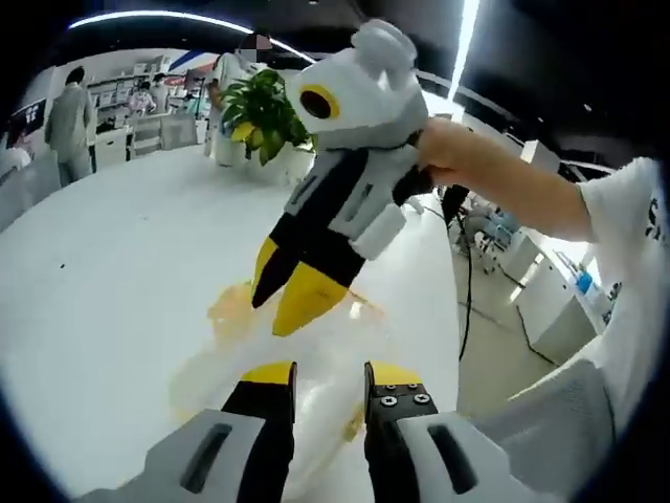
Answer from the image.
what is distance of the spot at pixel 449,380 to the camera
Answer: roughly 22 cm
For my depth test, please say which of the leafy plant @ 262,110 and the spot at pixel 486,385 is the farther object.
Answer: the spot at pixel 486,385
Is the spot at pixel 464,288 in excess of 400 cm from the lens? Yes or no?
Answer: no
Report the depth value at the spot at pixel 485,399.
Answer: roughly 102 cm
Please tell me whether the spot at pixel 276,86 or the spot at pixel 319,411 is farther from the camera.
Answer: the spot at pixel 276,86
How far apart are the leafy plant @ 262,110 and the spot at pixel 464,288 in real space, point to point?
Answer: roughly 231 cm
